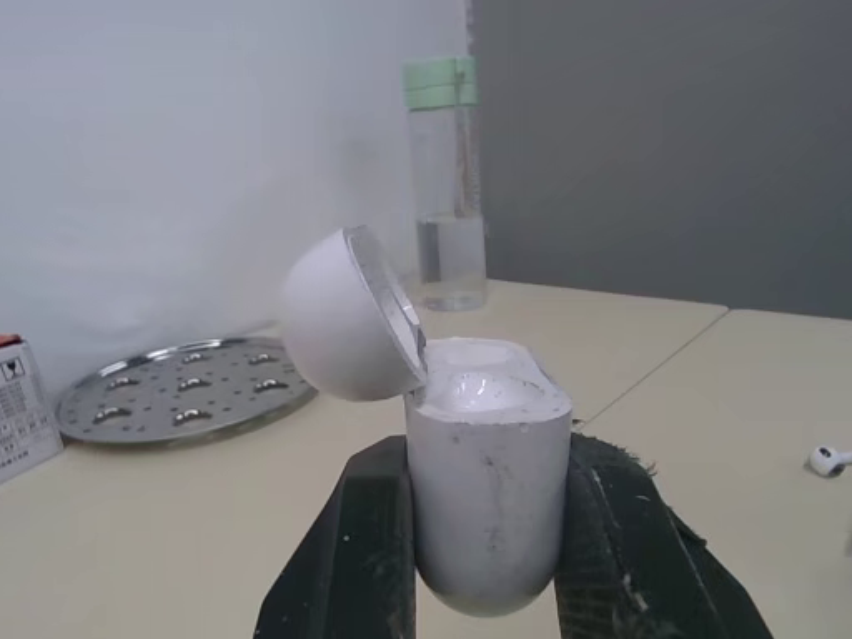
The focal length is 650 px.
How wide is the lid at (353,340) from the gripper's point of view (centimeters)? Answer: ~1.7 cm
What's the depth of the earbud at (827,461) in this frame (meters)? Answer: ~0.341 m
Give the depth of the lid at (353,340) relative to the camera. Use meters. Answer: ~0.075 m
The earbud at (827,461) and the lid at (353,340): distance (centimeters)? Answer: ~34.7 cm
